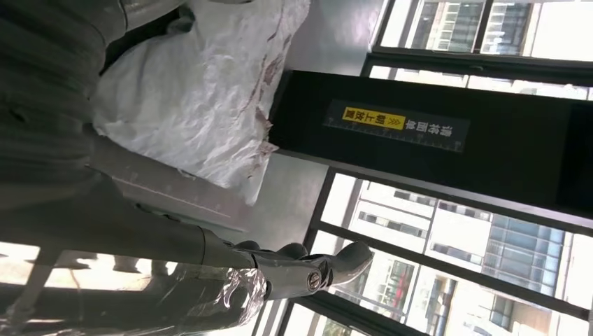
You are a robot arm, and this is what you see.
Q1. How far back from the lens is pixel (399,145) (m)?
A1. About 0.418 metres from the camera.

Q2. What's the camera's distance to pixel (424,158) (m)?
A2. It's 0.401 metres away.

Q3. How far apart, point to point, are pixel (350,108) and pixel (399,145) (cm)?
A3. Around 9.4 centimetres, point to point.

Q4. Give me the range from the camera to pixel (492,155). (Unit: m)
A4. About 0.369 metres.

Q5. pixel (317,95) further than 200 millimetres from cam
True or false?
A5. True.

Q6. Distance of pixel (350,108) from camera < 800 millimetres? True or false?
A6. True.

